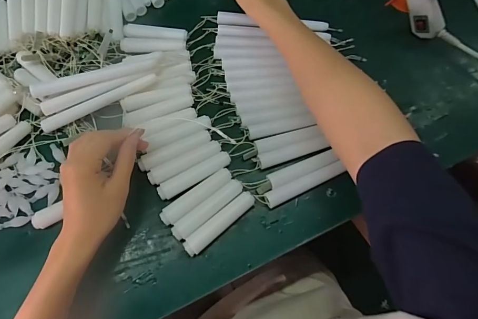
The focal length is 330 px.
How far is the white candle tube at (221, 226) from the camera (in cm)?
34.7
